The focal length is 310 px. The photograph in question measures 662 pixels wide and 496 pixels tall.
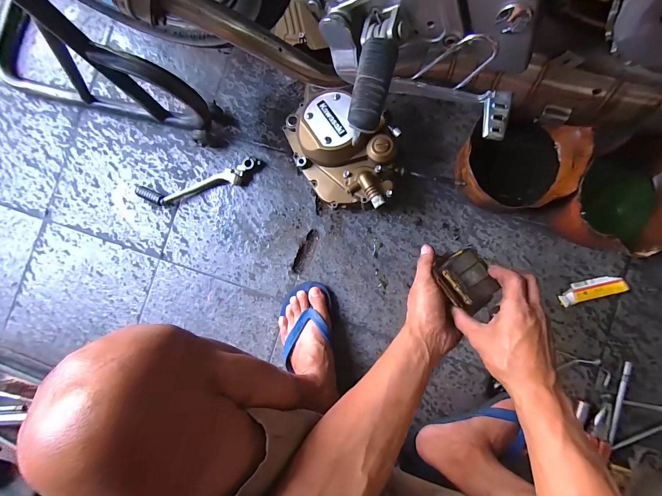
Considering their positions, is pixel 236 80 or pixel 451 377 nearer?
pixel 451 377

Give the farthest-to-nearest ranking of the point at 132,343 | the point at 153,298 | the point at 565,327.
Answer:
1. the point at 153,298
2. the point at 565,327
3. the point at 132,343

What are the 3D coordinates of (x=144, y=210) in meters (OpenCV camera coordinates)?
(-0.407, -0.081, 0.671)

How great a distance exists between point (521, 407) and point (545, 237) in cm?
40.1

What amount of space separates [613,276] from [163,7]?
2.596 ft

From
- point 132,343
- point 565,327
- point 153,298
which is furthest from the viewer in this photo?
point 153,298

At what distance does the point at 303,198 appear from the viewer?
64.5cm

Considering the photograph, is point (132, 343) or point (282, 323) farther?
point (282, 323)

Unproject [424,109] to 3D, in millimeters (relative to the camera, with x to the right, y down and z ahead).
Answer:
(190, -280, 623)

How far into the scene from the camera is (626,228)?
1.961 feet

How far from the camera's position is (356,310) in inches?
24.43

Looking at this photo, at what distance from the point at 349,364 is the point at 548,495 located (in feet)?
1.191

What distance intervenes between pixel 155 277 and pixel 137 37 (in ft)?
1.819

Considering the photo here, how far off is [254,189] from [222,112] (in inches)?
6.90

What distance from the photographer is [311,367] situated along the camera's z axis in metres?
0.536

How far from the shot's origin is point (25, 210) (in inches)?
27.07

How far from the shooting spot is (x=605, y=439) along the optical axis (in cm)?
53.1

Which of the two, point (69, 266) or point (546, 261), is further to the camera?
point (69, 266)

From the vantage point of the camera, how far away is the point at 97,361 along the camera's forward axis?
0.214 meters

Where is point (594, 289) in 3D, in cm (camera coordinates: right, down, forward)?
(48.2, 7.6, 56.2)

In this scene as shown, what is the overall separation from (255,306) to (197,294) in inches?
5.04

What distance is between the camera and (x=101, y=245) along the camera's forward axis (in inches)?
26.39

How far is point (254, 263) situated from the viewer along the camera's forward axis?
64.6cm
